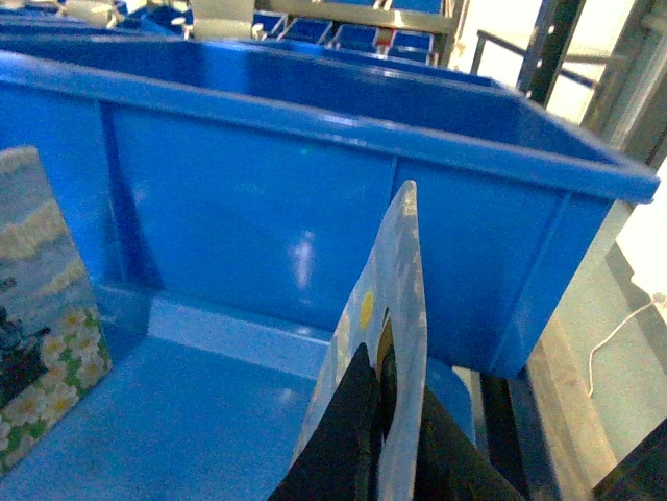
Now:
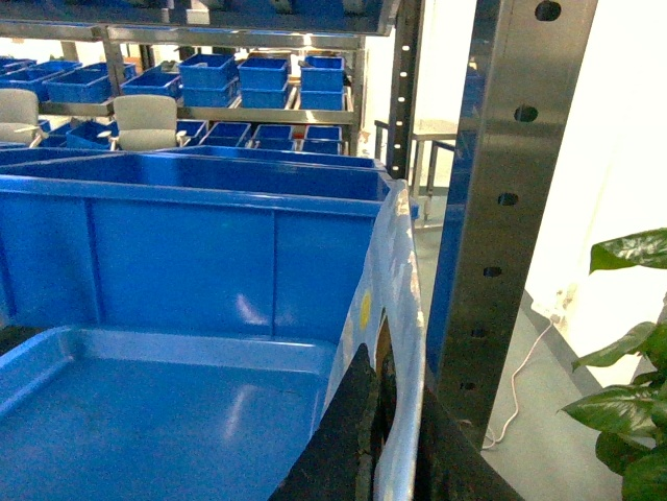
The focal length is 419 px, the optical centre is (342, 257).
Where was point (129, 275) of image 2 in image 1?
[165, 220]
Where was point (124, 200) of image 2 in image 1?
[159, 108]
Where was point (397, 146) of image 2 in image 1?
[539, 63]
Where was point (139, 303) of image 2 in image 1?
[177, 260]
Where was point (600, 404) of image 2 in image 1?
out of view
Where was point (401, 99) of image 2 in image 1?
out of view
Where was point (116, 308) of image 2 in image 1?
[147, 262]
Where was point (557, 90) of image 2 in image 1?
out of view
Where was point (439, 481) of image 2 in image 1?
on the gripper
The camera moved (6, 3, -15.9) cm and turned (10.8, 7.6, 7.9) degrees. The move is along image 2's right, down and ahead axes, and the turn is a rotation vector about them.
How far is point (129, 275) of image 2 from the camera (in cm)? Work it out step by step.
In image 1: (165, 220)
Lens distortion: small
Without the rotation = (165, 220) rotated by (-10.8, -7.6, -7.9) degrees = (96, 330)
Shift in y = 330 − 275 = 55 px
Pixels from centre = 330 − 257 = 73 px
Depth = (focal length × move down − pixels from centre × move ahead) ÷ shift = (419 × 3 − 73 × (-15.9)) ÷ 55 = (1257 − (-1160.7)) ÷ 55 = 2417.7 ÷ 55 = 44.0 cm
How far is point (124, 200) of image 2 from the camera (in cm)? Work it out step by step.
In image 1: (159, 108)
Lens distortion: small
Without the rotation = (159, 108) rotated by (-10.8, -7.6, -7.9) degrees = (84, 215)
Shift in x = 84 − 124 = -40 px
Pixels from centre = 84 − 342 = -258 px
Depth = (focal length × move right − pixels from centre × move ahead) ÷ shift = (419 × 6 − (-258) × (-15.9)) ÷ (-40) = (2514 − 4102.2) ÷ (-40) = -1588.2 ÷ (-40) = 39.7 cm
